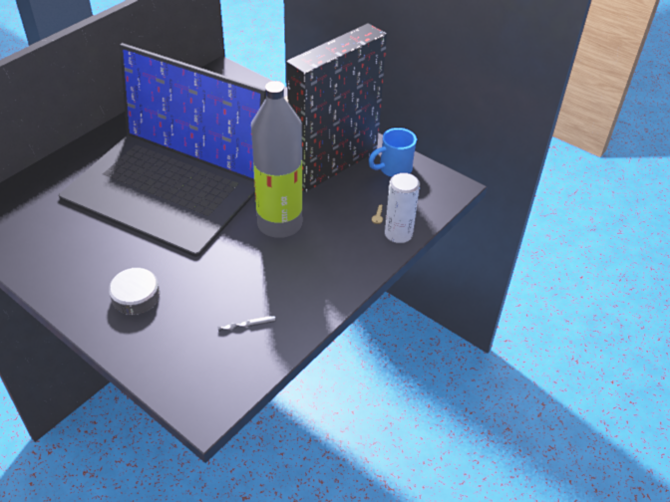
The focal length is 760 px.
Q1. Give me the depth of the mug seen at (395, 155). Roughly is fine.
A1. Around 1.5 meters.

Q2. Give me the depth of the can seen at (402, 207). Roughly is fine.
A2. Around 1.4 meters.

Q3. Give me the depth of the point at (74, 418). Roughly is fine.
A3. Around 2.1 meters.

